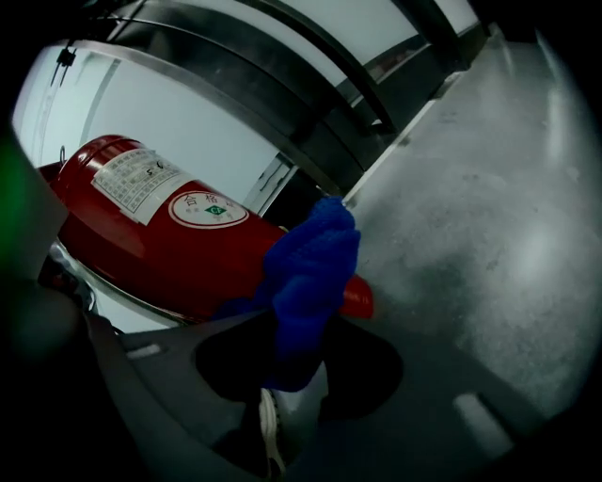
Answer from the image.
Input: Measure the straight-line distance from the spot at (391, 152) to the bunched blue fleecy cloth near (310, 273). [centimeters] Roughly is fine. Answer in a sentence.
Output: The distance from the spot at (391, 152) to the bunched blue fleecy cloth near (310, 273) is 45 cm.
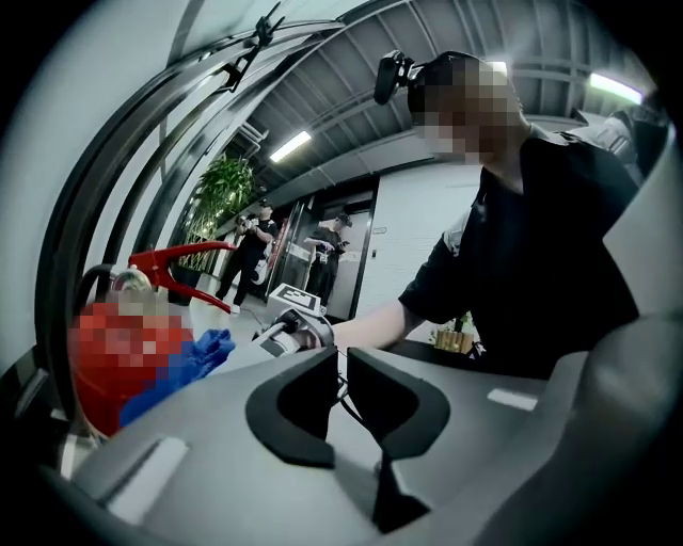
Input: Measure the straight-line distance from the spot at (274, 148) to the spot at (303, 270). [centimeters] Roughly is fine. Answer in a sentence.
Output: The distance from the spot at (274, 148) to the spot at (303, 270) is 286 cm.
